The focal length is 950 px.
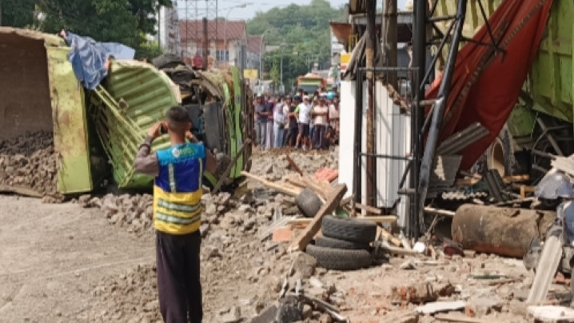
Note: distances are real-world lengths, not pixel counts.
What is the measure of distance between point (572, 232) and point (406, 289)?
4.82ft

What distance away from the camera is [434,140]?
36.9ft

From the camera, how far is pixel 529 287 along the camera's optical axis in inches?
342

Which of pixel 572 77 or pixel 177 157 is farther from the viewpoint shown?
pixel 572 77

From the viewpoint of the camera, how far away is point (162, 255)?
22.8 ft

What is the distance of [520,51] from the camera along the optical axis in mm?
12749

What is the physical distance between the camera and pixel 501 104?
12.3 meters

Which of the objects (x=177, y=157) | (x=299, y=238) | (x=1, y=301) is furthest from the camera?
(x=299, y=238)

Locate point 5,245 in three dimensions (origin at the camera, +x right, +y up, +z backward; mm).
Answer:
(-3278, -973, -10946)

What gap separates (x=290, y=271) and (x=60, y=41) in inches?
241

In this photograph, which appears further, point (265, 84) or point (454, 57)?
point (265, 84)

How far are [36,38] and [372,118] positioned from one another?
17.1 feet

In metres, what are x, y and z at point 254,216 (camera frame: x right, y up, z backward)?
(-0.43, -0.72, -12.48)

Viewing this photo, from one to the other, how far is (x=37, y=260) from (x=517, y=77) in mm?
6549

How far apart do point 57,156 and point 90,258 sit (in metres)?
3.67

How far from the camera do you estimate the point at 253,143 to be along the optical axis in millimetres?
19729

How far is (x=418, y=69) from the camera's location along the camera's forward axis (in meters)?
11.2

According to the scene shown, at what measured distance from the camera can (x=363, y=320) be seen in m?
7.59

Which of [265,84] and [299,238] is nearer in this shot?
[299,238]

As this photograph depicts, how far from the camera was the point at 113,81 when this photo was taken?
13.9 meters

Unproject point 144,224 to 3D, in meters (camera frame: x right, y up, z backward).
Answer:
(-1.86, -0.82, -12.29)

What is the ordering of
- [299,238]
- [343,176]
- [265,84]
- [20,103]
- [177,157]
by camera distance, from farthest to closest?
[265,84], [20,103], [343,176], [299,238], [177,157]

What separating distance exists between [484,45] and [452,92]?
0.85m
